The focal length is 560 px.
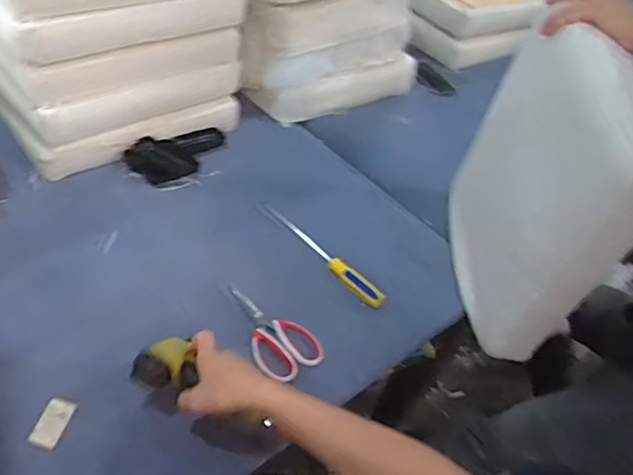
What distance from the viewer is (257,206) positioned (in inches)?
42.00

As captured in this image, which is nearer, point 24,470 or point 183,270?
point 24,470

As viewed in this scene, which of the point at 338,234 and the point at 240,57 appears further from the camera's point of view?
the point at 240,57

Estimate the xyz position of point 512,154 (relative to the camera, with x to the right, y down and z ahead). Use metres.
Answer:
(0.335, -0.142, 1.007)

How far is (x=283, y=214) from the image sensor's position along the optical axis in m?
1.055

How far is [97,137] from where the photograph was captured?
3.392 ft

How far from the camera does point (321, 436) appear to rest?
0.567 metres

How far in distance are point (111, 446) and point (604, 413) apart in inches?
29.22

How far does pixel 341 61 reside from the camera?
4.471 feet

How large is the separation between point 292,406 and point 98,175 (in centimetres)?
67.4

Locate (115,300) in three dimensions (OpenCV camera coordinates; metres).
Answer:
(-0.323, 0.101, 0.877)

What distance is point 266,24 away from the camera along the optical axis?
1.191 m

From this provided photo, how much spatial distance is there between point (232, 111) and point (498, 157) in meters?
0.563

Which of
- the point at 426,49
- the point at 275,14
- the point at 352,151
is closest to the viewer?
the point at 275,14

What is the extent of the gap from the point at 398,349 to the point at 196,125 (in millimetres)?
635

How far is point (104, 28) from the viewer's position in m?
0.917

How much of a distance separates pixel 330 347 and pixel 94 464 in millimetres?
384

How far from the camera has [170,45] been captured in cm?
104.1

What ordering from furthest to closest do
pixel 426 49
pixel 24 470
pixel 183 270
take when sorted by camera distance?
pixel 426 49 > pixel 183 270 > pixel 24 470

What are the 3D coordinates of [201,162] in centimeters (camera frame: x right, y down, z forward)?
(-24.1, -15.7, 116.2)

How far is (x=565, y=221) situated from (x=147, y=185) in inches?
28.22

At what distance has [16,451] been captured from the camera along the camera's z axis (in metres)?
0.658
